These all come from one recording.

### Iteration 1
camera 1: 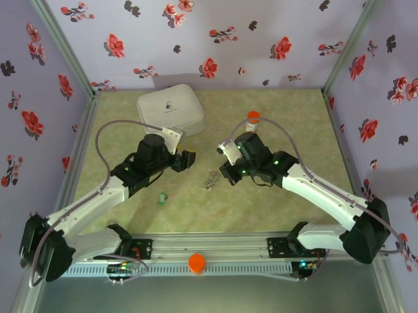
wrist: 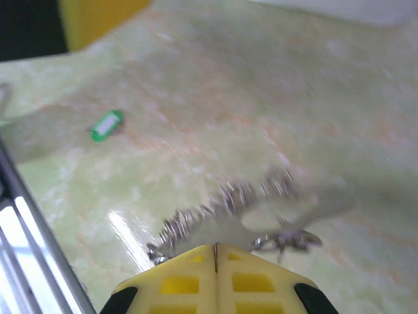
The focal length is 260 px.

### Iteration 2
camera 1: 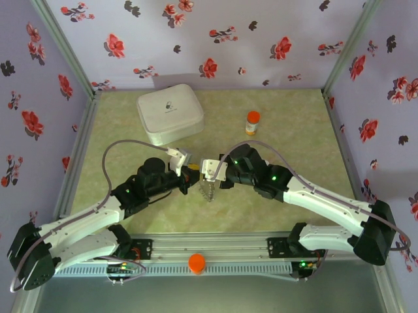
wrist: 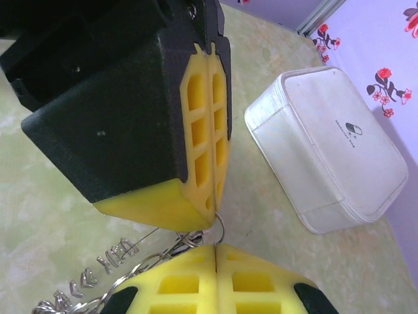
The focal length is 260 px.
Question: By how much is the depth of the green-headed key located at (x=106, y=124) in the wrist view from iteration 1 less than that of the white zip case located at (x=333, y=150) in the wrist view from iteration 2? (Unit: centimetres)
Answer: 4.9 centimeters

